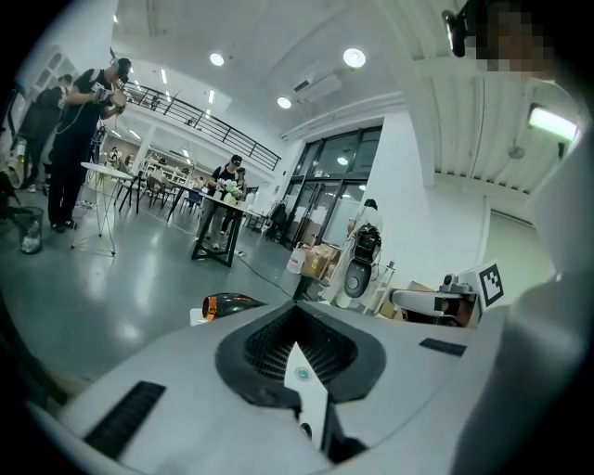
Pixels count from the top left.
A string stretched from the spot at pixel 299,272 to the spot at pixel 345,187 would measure 267.7 centimetres.
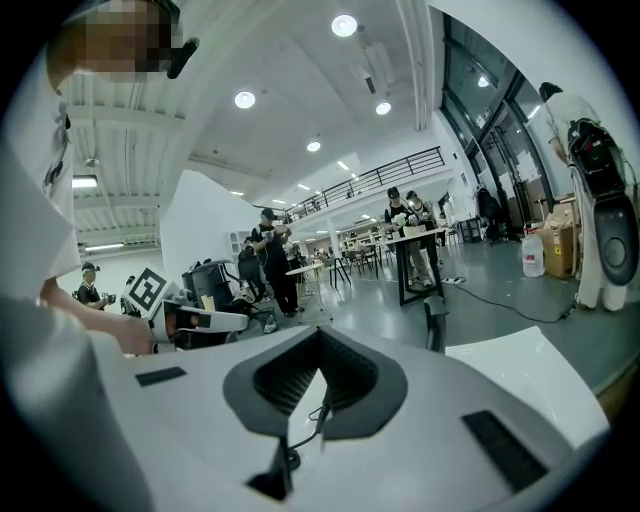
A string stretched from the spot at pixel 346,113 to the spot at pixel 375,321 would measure 665.2 centimetres.
